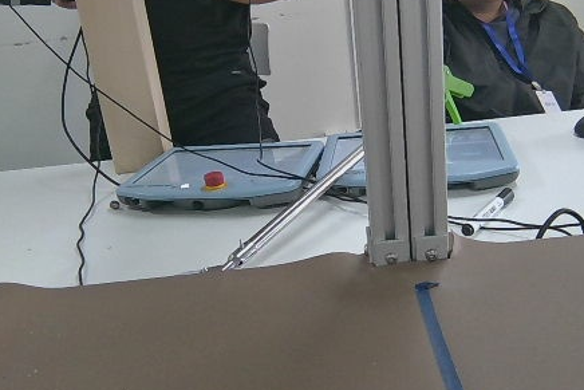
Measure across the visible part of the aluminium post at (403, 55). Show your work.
Actual size ≈ 6.2 cm
Endpoints: (356, 58), (442, 54)
Apparent size = √((442 - 356)² + (58 - 54)²) = 86 px
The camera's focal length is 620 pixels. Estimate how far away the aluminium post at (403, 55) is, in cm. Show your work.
Distance from the camera = focal length · actual size / apparent size = 620 · 6.2 / 86 = 44.7 cm
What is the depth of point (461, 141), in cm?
102.8
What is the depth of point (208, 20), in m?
1.374
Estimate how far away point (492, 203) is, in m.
0.822
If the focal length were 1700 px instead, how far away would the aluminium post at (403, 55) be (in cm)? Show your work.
Distance from the camera = focal length · actual size / apparent size = 1700 · 6.2 / 86 = 122.6 cm
